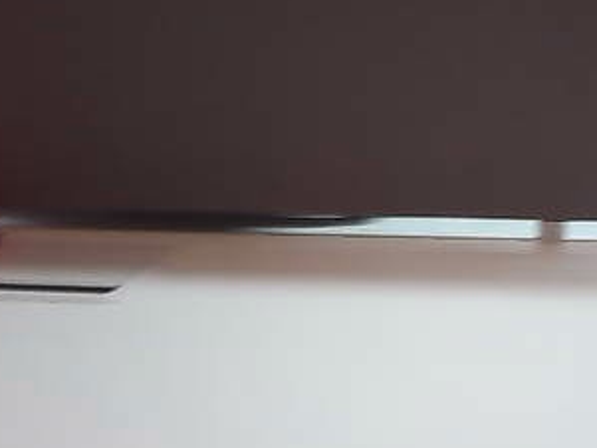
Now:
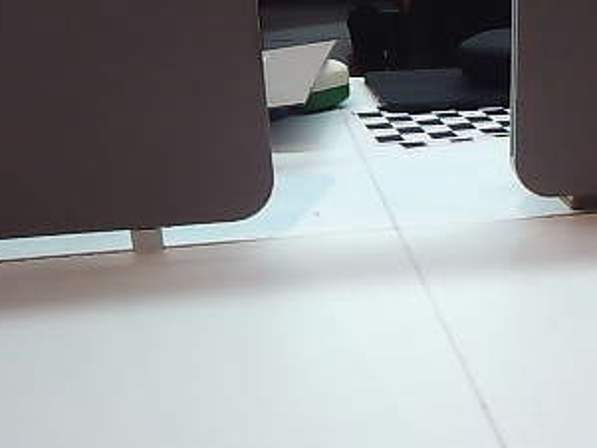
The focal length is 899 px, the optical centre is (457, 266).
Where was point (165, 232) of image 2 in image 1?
[568, 226]
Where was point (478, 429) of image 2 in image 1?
out of view
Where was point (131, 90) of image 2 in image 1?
[560, 87]
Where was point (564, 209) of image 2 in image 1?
out of view
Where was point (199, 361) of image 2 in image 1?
out of view
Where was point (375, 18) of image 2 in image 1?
out of view
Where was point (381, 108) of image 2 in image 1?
out of view
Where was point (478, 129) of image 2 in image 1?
out of view
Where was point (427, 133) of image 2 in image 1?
out of view
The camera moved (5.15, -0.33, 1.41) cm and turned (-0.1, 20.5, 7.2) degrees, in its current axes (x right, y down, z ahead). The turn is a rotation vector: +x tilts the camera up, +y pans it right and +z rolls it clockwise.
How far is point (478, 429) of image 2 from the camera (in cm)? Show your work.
In image 1: out of view, so can't triangulate
Depth by eye ≈ 46.9 cm
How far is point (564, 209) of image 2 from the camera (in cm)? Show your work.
In image 1: out of view, so can't triangulate
Depth by eye ≈ 80.5 cm
